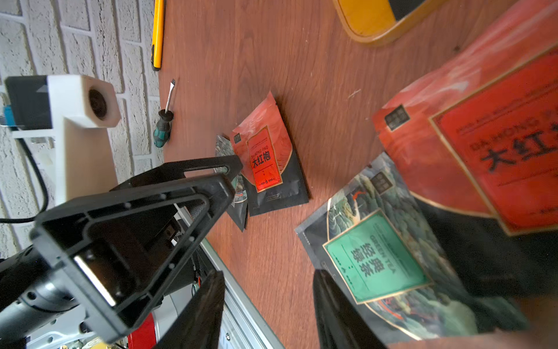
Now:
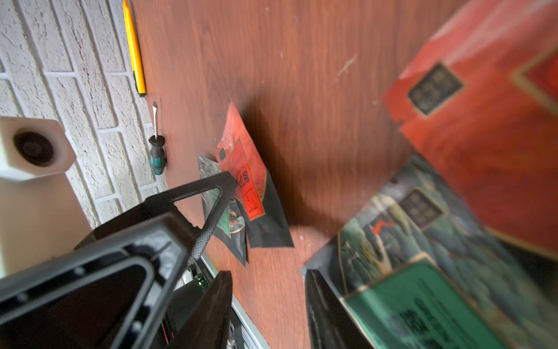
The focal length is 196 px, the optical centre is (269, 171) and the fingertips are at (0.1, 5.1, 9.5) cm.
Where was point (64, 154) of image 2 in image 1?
[114, 113]
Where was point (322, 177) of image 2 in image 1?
[325, 161]
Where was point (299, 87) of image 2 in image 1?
[320, 99]
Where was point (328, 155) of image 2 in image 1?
[331, 147]
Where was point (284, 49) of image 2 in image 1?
[314, 71]
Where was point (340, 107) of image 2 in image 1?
[345, 118]
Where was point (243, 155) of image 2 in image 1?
[268, 139]
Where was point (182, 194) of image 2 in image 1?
[194, 166]
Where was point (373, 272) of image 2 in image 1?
[348, 223]
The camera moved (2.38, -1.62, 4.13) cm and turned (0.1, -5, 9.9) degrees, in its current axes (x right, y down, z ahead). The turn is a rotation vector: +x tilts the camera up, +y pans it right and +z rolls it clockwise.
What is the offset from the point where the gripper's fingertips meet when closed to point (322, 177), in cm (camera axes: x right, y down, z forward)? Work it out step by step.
In image 1: (325, 161)
Lens distortion: small
Corrected for the turn = (325, 161) rotated by (-0.1, 5, -9.9) degrees = (341, 150)
Parallax in y = 150 − 177 = -27 px
Pixels from centre = 150 − 171 = -21 px
Depth = (focal length × move down − pixels from centre × move ahead) / parallax = (196 × (-1.62) − (-21) × 4.13) / (-27) = (-317.52 − (-86.73)) / (-27) = -230.79 / (-27) = 8.5 cm
Right of the camera = (x − centre x) × depth / focal length = (322 − 269) × 8.5 / 196 = 2.3 cm
Down from the camera = (y − centre y) × depth / focal length = (177 − 171) × 8.5 / 196 = 0.3 cm
From the fingertips = (right, down, depth) − fingertips = (2.3, 0.3, 8.5) − (0.1, 5.1, 9.5) = (2.2, -4.8, -1.0) cm
Between the fingers? no
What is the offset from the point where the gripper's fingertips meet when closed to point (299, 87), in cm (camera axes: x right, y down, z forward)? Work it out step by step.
In image 1: (320, 99)
Lens distortion: small
Corrected for the turn = (320, 99) rotated by (-0.1, 5, -9.9) degrees = (325, 88)
Parallax in x = 325 − 299 = 26 px
Pixels from centre = 325 − 269 = 56 px
Depth = (focal length × move right − pixels from centre × move ahead) / parallax = (196 × 2.38 − 56 × 4.13) / 26 = (466.48 − 231.28) / 26 = 235.2 / 26 = 9.0 cm
Right of the camera ≈ 1.4 cm
Down from the camera ≈ -3.6 cm
From the fingertips = (right, down, depth) − fingertips = (1.4, -3.6, 9.0) − (0.1, 5.1, 9.5) = (1.3, -8.7, -0.5) cm
Between the fingers? no
